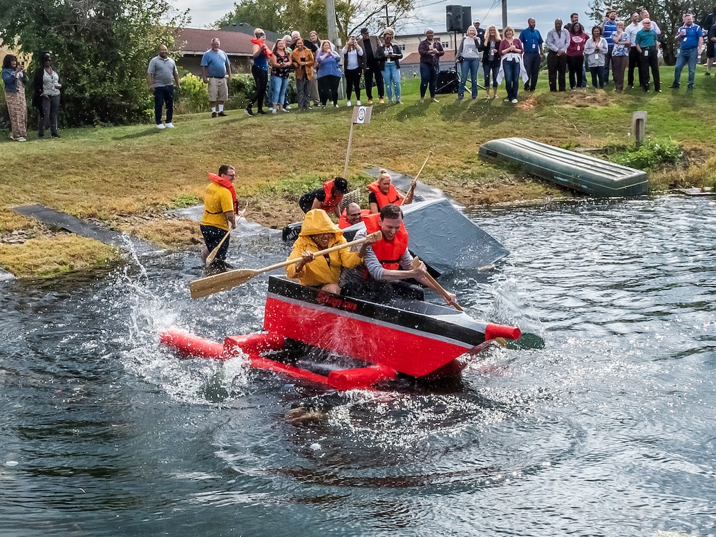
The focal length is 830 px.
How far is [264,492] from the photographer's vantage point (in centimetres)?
607

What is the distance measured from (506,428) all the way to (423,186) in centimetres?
1124

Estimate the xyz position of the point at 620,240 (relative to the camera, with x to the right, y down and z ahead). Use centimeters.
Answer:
(430, -45, 1359)

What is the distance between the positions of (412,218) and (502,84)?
1479cm

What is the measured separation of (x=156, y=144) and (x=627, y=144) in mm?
11149

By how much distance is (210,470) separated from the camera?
6.43 m

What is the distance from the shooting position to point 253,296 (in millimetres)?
11739

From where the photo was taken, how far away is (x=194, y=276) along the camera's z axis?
1246 centimetres

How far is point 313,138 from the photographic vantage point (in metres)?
20.0

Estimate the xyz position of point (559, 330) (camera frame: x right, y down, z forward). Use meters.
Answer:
(2.29, 0.70, 9.44)

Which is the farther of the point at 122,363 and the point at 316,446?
the point at 122,363

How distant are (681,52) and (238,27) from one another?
44.4 m

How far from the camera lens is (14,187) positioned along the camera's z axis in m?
15.9

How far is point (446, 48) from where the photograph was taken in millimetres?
75313

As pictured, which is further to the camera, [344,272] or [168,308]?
[168,308]

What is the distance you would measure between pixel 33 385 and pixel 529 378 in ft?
16.2

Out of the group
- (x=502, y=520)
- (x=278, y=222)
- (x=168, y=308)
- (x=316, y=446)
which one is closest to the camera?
(x=502, y=520)

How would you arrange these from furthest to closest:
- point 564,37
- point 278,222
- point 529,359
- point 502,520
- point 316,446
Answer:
point 564,37 → point 278,222 → point 529,359 → point 316,446 → point 502,520

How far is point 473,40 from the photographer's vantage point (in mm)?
22039

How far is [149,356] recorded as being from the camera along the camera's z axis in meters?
9.30

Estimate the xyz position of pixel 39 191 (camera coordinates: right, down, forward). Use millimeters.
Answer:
(-6157, -1481, 15954)

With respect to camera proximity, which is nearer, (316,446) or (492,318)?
(316,446)

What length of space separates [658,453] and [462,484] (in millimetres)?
1591
